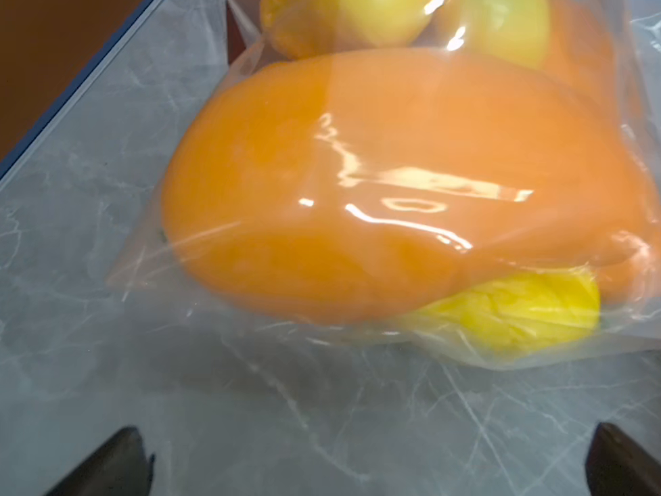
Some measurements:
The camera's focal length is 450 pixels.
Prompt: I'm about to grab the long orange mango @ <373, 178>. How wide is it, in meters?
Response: Approximately 0.067 m.

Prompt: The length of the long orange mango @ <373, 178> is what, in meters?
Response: around 0.134 m

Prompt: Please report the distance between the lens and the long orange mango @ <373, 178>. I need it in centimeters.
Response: Maybe 11.3 cm.

